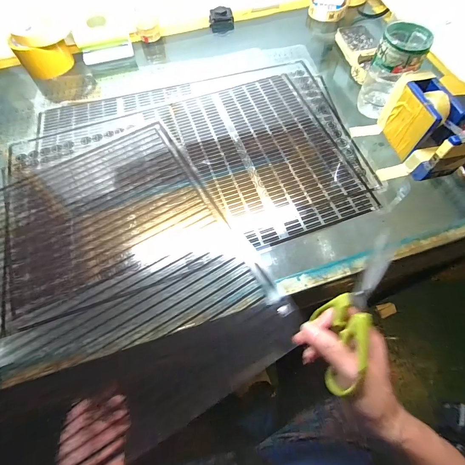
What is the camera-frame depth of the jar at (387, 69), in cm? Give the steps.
Edge pixels: (414, 23), (370, 118)
True span across the line of sight: about 15.9 cm
Span in pixels = sqrt((414 - 370)^2 + (118 - 23)^2) = 105 px
Focal length: about 270 px
Distance from the camera = focal length * true span / span in pixels = 270 * 15.9 / 105 = 40.9 cm
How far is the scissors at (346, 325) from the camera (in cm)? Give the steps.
Edge pixels: (381, 234), (342, 396)
True span across the line of sight: about 17.1 cm
Span in pixels = sqrt((381 - 342)^2 + (396 - 234)^2) = 167 px
Distance from the camera = focal length * true span / span in pixels = 270 * 17.1 / 167 = 27.6 cm
